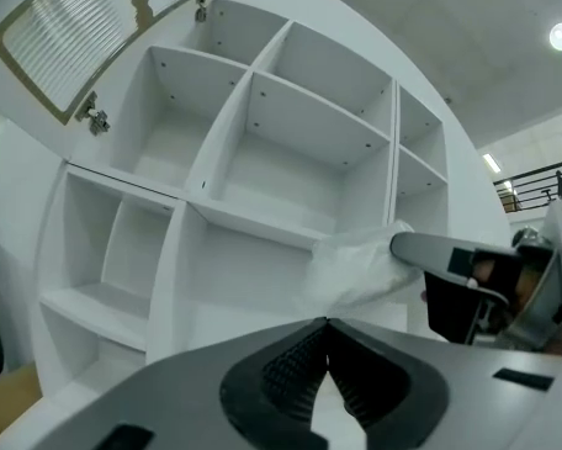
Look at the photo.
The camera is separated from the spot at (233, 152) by 21.5 in.
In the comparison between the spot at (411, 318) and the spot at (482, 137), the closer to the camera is the spot at (411, 318).
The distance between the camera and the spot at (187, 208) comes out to 12.6 in.
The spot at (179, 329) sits 15.9 in from the camera.
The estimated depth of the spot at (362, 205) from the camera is 19.1 in.
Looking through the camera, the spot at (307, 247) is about 20.4 in away.
